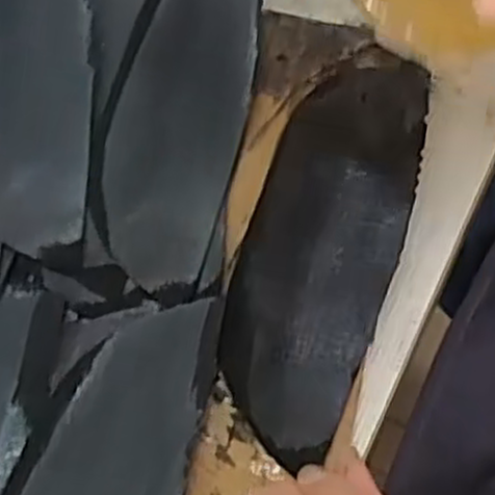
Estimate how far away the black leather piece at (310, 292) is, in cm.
26.3
